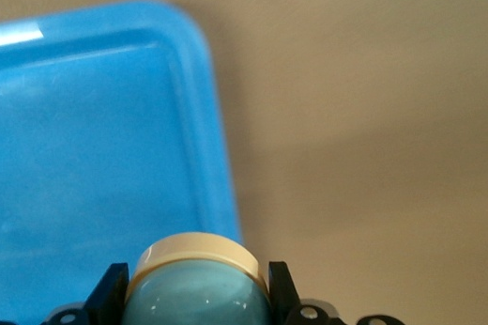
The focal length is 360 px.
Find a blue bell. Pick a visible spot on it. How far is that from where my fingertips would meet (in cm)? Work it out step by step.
Where the fingertips would meet: at (197, 277), depth: about 16.4 cm
Blue bell: at (195, 305), depth: about 12.3 cm
Ahead = object depth - fingertip depth = 12.3 - 16.4 = -4.1 cm
Right of the fingertips: about 0.2 cm
Down from the fingertips: about -0.5 cm
Total distance = sqrt(ahead^2 + right^2 + down^2) = sqrt((-4.1)^2 + 0.2^2 + (-0.5)^2) = 4.1 cm
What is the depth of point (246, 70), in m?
0.237
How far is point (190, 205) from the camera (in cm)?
26.3
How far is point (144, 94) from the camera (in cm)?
23.8
